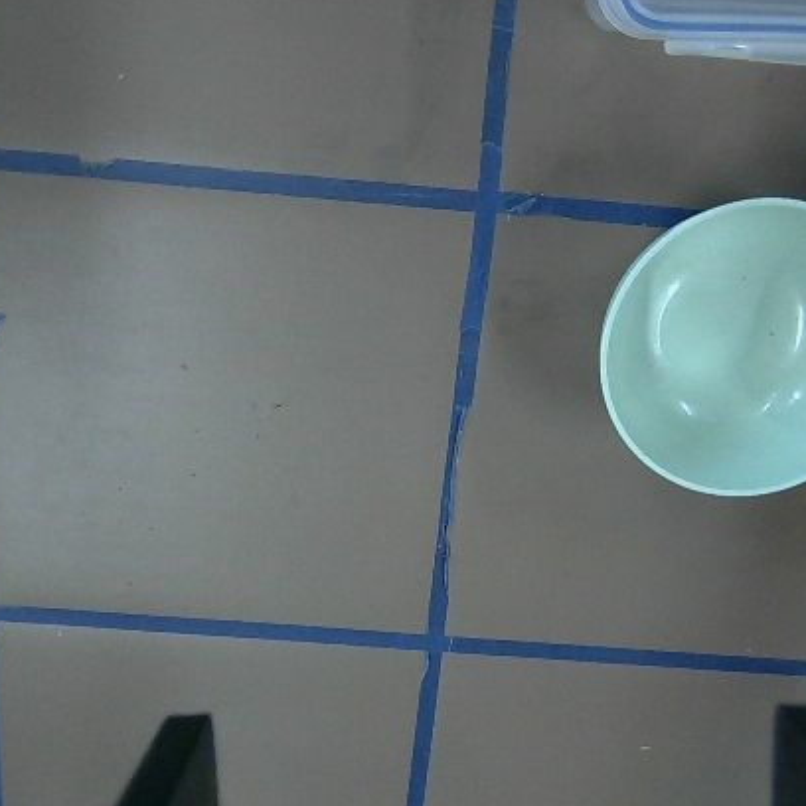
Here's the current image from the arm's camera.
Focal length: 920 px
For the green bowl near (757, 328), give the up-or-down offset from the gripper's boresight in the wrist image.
Up: 5.9 cm
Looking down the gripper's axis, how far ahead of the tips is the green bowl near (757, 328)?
Roughly 30.1 cm
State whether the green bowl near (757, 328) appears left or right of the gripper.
Right
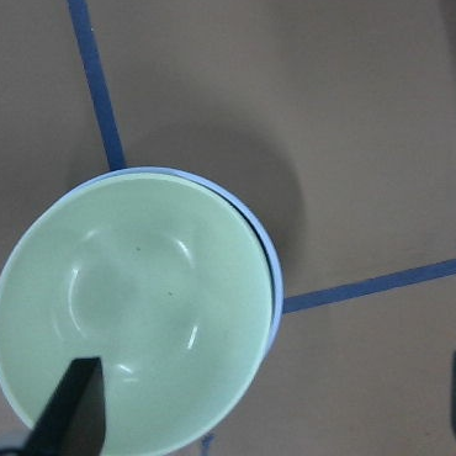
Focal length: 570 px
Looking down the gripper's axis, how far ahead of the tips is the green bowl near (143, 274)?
Roughly 17.7 cm
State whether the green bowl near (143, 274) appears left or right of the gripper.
Left
